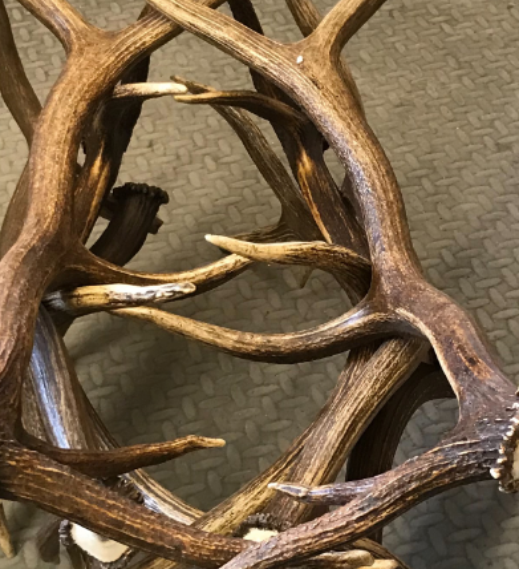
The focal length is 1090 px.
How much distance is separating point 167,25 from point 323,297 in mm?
460

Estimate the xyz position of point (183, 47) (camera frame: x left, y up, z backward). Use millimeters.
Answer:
(121, 378, -1741)

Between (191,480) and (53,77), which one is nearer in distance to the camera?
(191,480)

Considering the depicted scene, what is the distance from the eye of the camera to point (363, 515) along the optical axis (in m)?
0.72

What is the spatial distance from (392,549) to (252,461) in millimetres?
182

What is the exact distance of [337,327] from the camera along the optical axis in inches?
34.7

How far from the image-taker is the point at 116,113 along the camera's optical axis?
107cm

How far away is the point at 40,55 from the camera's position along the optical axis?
1.73m

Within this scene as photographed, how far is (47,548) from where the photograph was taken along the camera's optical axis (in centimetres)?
111

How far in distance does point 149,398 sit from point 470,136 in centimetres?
64

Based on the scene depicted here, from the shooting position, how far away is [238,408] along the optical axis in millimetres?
1280

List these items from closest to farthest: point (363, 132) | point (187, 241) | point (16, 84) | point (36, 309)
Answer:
point (36, 309) < point (363, 132) < point (16, 84) < point (187, 241)

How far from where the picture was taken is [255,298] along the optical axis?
1.40 meters

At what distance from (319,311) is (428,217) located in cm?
22

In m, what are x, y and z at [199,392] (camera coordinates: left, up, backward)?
(0.07, -0.13, -1.30)

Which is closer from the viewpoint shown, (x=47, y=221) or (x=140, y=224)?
(x=47, y=221)

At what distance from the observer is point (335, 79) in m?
1.02

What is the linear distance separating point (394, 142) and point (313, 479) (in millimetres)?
855

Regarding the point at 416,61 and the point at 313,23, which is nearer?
the point at 313,23

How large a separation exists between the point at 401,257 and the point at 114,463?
0.29 meters

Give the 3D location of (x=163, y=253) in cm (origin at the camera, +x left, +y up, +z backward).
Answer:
(13, 4, -144)

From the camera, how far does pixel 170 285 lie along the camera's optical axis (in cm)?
87

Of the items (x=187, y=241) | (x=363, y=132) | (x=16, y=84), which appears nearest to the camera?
(x=363, y=132)
